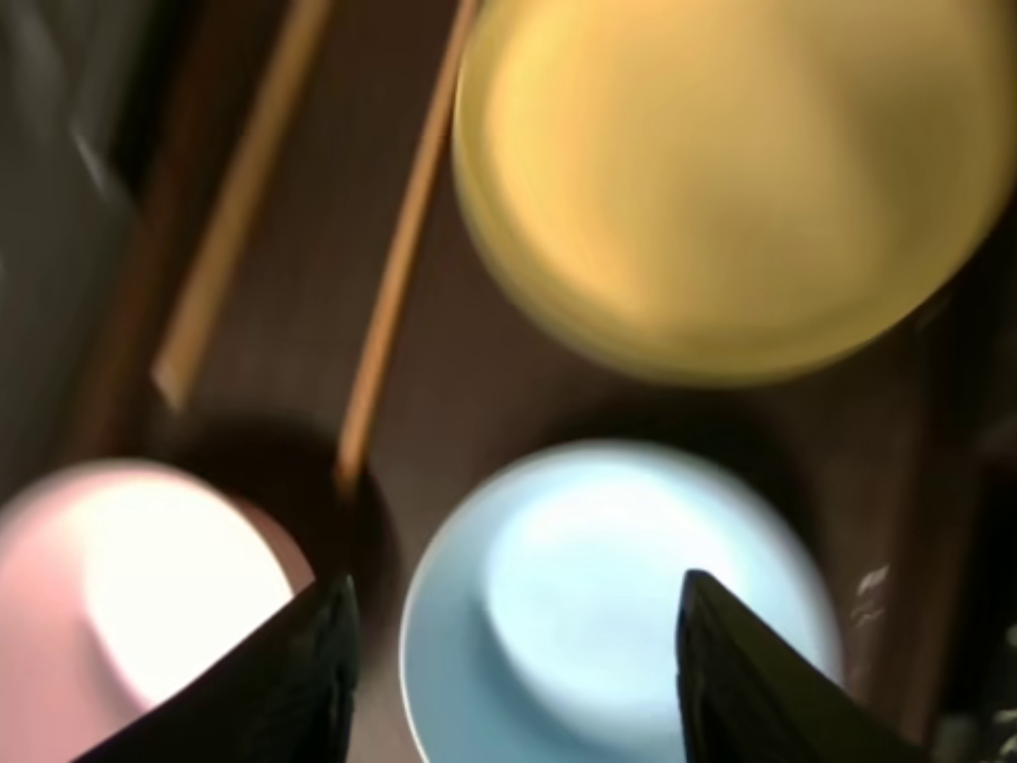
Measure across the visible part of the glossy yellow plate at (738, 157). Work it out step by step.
True size ~ 18.2 cm
Edge pixels: (460, 192), (1007, 192)
Size in the image = 1007 - 460 = 547 px
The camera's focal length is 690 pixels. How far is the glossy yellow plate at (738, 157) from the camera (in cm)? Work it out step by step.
Distance = focal length * true size / size in the image = 690 * 18.2 / 547 = 23.0 cm
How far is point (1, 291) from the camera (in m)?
0.230
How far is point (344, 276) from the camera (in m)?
0.264
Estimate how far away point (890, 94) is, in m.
0.240
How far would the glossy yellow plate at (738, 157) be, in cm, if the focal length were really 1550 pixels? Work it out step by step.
Distance = focal length * true size / size in the image = 1550 * 18.2 / 547 = 51.6 cm
